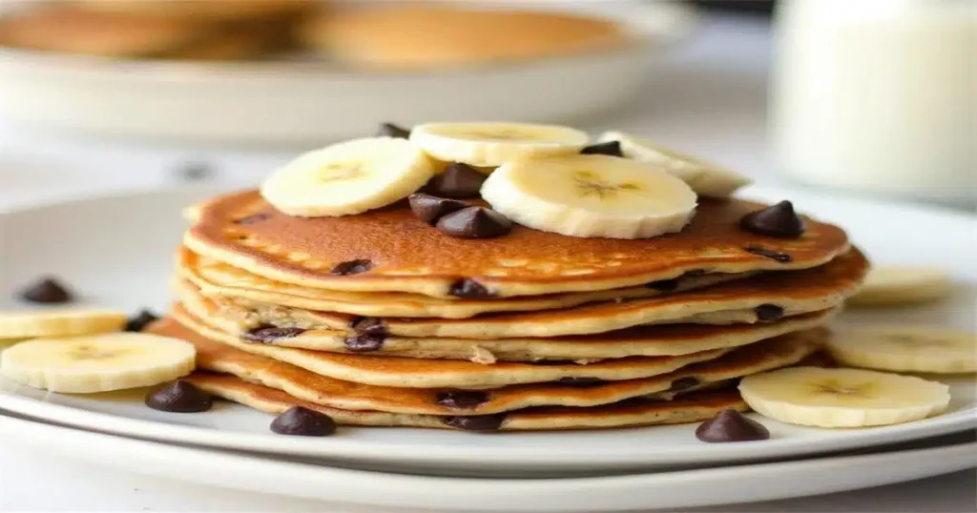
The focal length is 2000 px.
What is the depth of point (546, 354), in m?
0.307
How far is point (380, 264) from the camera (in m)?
0.312
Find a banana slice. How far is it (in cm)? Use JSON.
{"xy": [592, 196], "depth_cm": 32.5}
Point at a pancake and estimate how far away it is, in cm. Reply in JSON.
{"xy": [491, 397], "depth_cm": 30.5}
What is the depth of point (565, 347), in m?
0.306
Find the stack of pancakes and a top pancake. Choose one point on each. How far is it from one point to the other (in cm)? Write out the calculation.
Stack of pancakes: at (499, 318), depth ≈ 30.5 cm
Top pancake: at (488, 259), depth ≈ 31.0 cm
Gap in the image plane ≈ 0.9 cm
Depth gap = 31.0 - 30.5 = 0.5 cm
Total distance = √(gap in the image plane² + depth gap²) = √(0.9² + 0.5²) = 1.0 cm
